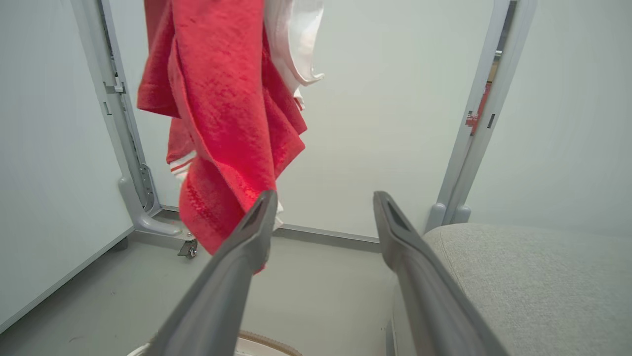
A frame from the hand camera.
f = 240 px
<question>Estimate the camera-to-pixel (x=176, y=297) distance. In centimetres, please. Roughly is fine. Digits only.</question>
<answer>69</answer>
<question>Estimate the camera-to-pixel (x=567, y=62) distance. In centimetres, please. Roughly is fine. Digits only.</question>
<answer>51</answer>
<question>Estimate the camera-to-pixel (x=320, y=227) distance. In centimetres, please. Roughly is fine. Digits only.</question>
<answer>86</answer>
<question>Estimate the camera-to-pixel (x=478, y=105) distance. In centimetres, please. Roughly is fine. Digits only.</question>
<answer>60</answer>
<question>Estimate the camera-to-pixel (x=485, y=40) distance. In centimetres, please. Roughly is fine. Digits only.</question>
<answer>53</answer>
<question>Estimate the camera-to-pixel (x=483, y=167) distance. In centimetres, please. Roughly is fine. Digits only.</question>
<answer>66</answer>
